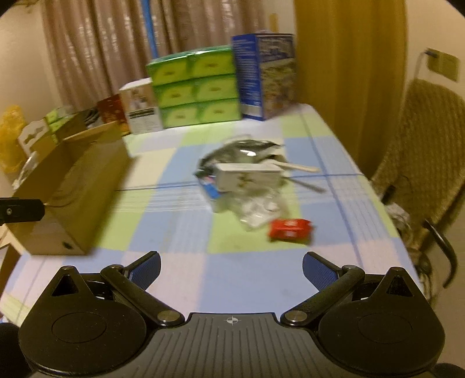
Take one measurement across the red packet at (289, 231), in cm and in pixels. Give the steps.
Physical span ≈ 3.7 cm
Edge pixels: (289, 242), (291, 218)
Apparent span = √((291 − 289)² + (242 − 218)²) = 24 px
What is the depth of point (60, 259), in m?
0.33
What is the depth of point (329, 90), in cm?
69.8
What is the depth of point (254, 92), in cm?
59.8
